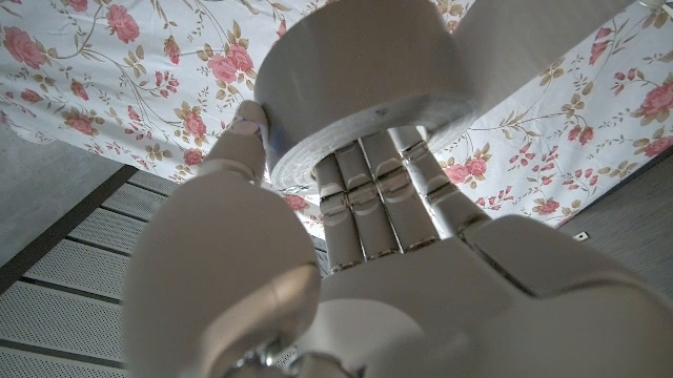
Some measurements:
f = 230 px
- foreground pick, the surface at column 90, row 196 vs the surface at column 572, row 85: The surface at column 572, row 85.
- the surface at column 305, row 172 distance from lens: 12.1 centimetres.
- distance camera to the surface at column 67, row 294: 92.9 centimetres.
- range the surface at column 322, row 89 to the surface at column 122, row 18: 61.0 centimetres.
- estimated depth of the surface at column 501, row 170: 49.9 centimetres.
- distance from the surface at column 90, row 196 to the surface at column 305, row 172: 156.6 centimetres.
- nearest pick (the surface at column 322, row 89, the surface at column 122, row 18): The surface at column 322, row 89.
